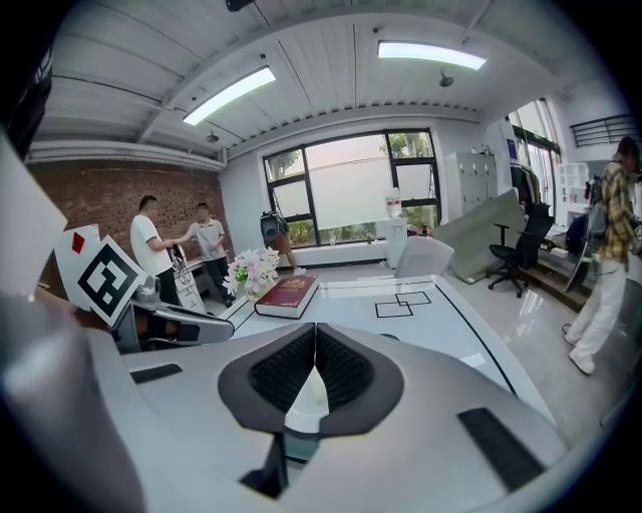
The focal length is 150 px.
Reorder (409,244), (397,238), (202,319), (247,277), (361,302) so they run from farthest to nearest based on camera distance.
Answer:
(397,238), (409,244), (247,277), (361,302), (202,319)

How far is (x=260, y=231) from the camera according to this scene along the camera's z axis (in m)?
3.225

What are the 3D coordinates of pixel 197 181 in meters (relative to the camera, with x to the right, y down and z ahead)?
(-2.522, -1.451, 2.466)

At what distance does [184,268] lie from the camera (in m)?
1.672

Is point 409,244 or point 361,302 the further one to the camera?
point 409,244

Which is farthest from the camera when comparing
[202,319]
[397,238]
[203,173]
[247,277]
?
[203,173]

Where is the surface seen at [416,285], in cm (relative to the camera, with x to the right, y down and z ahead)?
(34.7, 11.9, 47.8)

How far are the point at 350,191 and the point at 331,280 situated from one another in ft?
5.786

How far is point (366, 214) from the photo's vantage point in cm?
292.4

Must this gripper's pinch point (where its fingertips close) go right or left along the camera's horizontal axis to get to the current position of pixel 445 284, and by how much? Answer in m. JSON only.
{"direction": "right", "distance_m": 0.451}

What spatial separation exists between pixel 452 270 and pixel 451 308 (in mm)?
2342

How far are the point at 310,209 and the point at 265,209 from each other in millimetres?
971

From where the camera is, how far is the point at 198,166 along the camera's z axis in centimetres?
235.1

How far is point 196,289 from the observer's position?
1.816 metres

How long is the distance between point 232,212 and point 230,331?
3.773m

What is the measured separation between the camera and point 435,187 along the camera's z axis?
8.049 ft

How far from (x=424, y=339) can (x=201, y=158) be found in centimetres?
373.1

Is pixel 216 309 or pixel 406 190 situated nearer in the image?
pixel 216 309

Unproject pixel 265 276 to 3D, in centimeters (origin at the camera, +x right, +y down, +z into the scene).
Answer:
(-18.8, 8.5, 50.8)

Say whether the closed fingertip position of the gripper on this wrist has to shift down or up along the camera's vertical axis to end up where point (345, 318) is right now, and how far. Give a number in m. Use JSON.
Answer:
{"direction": "down", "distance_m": 0.132}

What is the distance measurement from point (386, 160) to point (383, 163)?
89 mm

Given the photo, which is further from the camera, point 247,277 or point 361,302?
point 247,277

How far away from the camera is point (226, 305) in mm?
2209

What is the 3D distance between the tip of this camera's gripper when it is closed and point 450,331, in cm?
36.9

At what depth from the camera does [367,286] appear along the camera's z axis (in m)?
0.545

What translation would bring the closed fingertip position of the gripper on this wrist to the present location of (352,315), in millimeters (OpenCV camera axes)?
(102, 127, 298)

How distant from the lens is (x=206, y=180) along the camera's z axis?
8.828 feet
